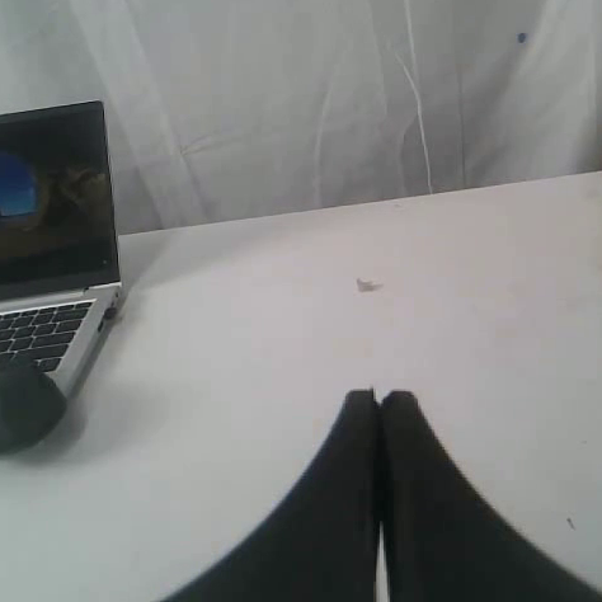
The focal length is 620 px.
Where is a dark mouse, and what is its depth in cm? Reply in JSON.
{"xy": [5, 407], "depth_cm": 44.0}
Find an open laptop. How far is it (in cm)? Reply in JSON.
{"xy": [38, 247], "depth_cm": 63.5}
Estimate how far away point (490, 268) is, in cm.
59.7
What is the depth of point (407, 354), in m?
0.50
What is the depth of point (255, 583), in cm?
6.1
